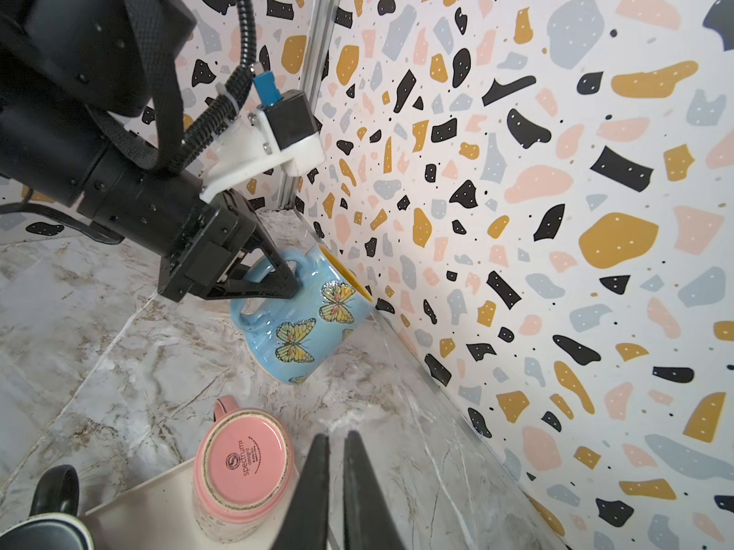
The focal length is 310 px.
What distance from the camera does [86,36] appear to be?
0.12 m

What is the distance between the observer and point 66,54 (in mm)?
121

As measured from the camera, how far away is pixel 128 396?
1.180 ft

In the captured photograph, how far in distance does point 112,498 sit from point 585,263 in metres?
0.57

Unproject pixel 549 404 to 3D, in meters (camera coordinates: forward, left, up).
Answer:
(0.461, -0.252, -0.170)

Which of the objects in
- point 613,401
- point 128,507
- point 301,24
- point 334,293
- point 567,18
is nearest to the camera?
point 334,293

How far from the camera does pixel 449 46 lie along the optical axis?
0.45 metres

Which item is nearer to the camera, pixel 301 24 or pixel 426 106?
pixel 426 106

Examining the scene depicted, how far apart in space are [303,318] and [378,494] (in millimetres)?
212

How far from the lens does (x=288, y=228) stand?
0.71 meters

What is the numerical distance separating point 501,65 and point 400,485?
20.83 inches

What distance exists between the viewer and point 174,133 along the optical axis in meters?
0.15

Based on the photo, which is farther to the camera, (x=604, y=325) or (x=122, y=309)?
(x=122, y=309)

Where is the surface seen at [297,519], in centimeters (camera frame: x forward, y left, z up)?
(6.2, 1.4, -4.6)

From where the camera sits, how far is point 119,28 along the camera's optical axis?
12.4cm

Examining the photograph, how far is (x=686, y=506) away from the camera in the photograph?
0.38m

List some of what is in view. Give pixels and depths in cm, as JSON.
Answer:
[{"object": "pink mug", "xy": [244, 480], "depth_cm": 25.6}]

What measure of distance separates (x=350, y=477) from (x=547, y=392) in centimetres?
47.3
